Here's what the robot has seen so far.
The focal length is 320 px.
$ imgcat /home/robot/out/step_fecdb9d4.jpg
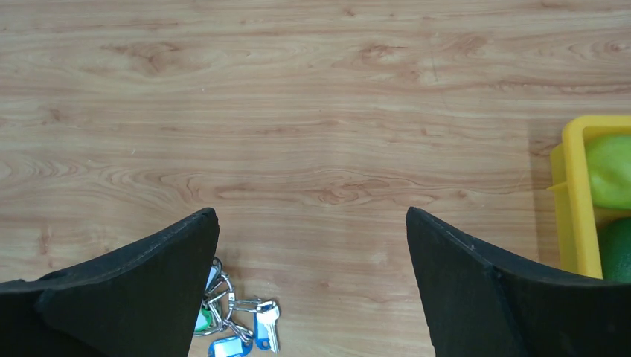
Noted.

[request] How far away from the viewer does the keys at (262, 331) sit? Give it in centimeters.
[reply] 34.7 centimetres
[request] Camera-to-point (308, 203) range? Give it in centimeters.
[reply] 37.7 centimetres
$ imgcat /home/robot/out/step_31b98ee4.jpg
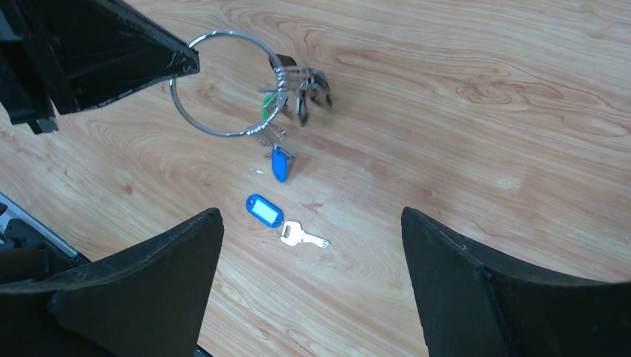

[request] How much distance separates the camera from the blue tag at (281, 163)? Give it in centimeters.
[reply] 32.8 centimetres
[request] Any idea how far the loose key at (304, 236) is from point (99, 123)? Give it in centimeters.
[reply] 35.1 centimetres
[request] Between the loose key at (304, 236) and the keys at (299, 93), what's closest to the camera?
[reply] the keys
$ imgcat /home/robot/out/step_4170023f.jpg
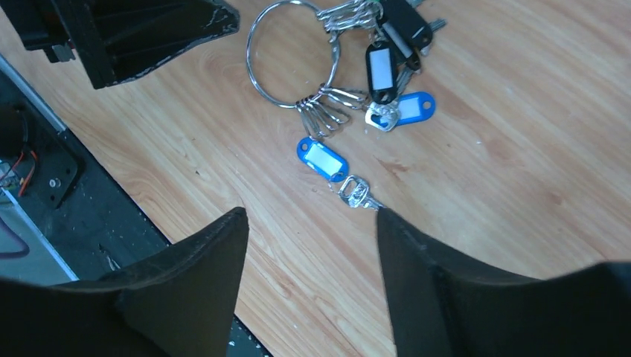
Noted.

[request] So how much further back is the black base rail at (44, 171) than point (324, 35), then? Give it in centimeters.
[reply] 10.0 centimetres
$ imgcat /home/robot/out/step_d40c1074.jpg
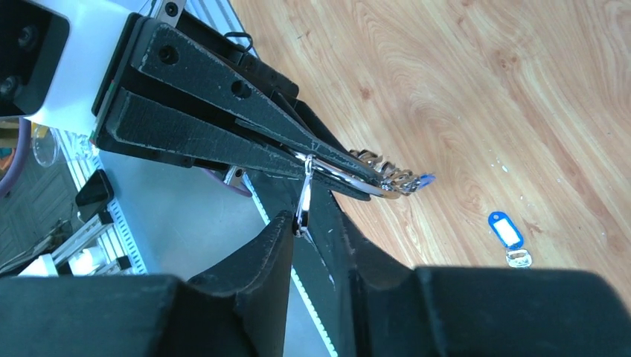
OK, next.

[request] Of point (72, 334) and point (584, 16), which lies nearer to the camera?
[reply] point (72, 334)
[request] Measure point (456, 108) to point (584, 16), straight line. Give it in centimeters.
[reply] 14.9 centimetres
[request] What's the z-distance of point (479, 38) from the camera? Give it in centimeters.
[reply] 37.6 centimetres
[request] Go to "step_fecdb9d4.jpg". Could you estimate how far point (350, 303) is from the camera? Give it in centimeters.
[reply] 34.5 centimetres
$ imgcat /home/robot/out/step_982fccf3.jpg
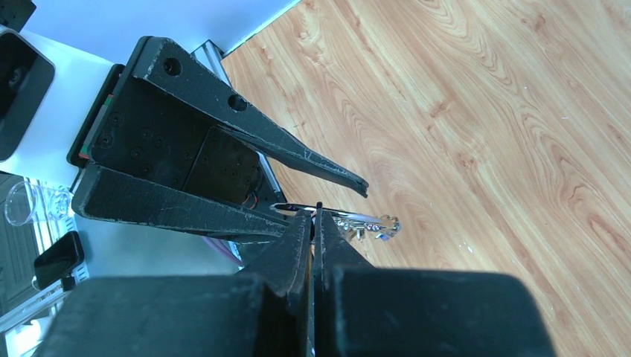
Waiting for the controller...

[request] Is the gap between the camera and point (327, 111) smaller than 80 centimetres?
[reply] yes
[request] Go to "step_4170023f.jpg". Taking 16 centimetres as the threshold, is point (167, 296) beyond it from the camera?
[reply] no
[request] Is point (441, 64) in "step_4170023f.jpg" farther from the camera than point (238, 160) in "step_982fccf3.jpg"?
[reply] yes
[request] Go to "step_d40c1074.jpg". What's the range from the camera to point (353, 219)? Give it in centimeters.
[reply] 46.7 centimetres
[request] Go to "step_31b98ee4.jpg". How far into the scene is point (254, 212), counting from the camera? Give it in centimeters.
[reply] 35.0 centimetres
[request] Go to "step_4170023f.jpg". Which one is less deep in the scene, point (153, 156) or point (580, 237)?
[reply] point (580, 237)
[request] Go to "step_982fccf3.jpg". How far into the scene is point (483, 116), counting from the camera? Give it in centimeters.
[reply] 46.3 centimetres
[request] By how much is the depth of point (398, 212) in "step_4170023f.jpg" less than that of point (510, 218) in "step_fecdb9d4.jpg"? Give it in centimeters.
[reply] 9.1 centimetres
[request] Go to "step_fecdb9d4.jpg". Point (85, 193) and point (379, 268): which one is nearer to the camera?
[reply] point (379, 268)
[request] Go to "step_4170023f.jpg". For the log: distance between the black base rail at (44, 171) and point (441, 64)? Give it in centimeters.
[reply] 42.6 centimetres
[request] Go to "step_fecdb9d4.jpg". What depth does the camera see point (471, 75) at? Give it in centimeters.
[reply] 38.7 centimetres
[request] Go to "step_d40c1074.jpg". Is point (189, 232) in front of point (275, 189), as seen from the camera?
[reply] no
